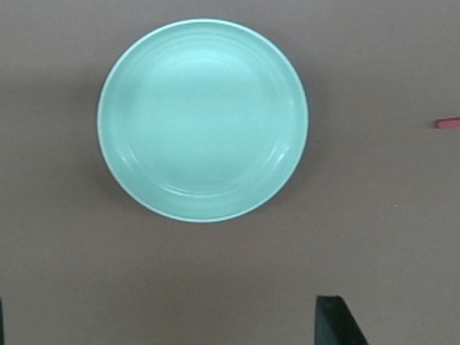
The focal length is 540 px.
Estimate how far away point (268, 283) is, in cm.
57.2
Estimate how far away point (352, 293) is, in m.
0.577
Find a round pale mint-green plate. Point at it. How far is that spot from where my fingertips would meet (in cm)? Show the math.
Where the fingertips would meet: at (160, 308), depth: about 16.4 cm
Round pale mint-green plate: at (204, 103), depth: about 52.2 cm
Forward = object depth - fingertip depth = 52.2 - 16.4 = 35.8 cm
Right of the fingertips: about 2.0 cm
Down from the fingertips: about -6.5 cm
Distance = sqrt(forward^2 + right^2 + down^2) = sqrt(35.8^2 + 2.0^2 + (-6.5)^2) = 36.4 cm
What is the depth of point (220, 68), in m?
0.514
